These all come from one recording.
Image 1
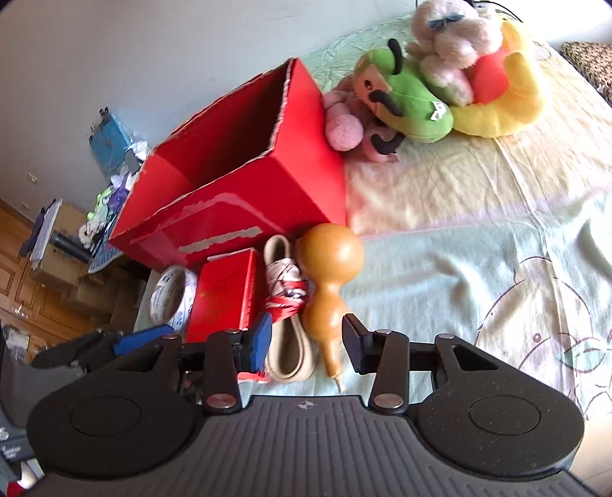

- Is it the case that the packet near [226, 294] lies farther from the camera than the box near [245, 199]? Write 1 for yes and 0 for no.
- 1
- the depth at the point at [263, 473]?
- I'd estimate 0.037 meters.
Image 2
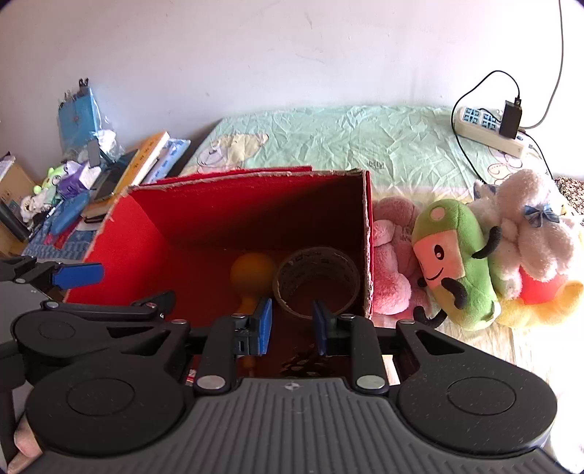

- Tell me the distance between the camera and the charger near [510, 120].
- Close to 0.351 meters.
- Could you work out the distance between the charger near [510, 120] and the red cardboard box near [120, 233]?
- Roughly 0.662 meters in a straight line.
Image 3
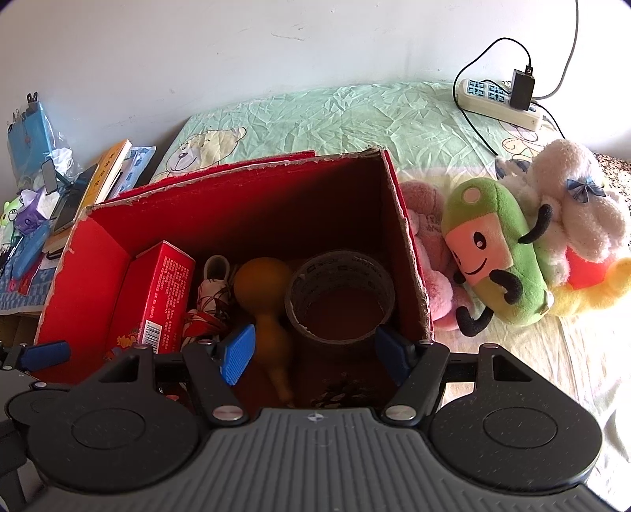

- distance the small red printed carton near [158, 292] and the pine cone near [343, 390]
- Somewhere around 0.183 meters.
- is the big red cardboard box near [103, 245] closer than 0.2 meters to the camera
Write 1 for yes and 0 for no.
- 0
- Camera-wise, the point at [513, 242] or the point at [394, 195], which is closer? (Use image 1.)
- The point at [513, 242] is nearer the lens.
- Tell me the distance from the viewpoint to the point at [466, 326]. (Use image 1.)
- The camera is 0.189 meters from the point at [466, 326].
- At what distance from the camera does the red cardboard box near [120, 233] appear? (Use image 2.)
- Roughly 0.294 meters from the viewpoint.
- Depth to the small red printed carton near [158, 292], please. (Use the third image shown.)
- It's roughly 0.241 meters from the lens.
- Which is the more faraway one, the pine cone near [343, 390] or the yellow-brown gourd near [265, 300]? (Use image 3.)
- Probably the yellow-brown gourd.
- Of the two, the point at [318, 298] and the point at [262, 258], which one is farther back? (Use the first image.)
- My answer is the point at [262, 258].
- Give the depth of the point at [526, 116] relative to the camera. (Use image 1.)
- 0.193 meters or so.
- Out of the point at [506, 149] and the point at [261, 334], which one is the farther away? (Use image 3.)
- Probably the point at [506, 149].
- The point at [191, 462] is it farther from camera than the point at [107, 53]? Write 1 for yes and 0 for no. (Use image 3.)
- 0
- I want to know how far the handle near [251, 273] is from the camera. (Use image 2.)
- It's 0.287 meters away.
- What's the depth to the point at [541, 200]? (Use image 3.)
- 0.197 meters or so.
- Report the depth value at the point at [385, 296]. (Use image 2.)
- Maybe 0.229 meters.
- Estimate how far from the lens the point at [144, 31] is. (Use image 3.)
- Depth: 0.396 meters.
